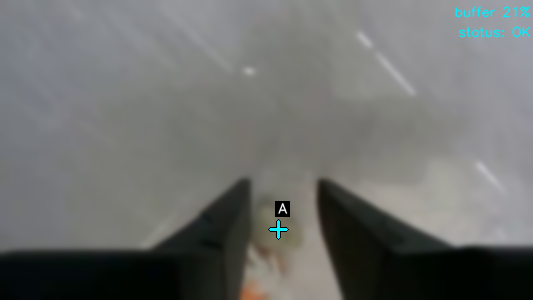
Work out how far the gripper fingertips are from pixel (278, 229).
2.1 centimetres

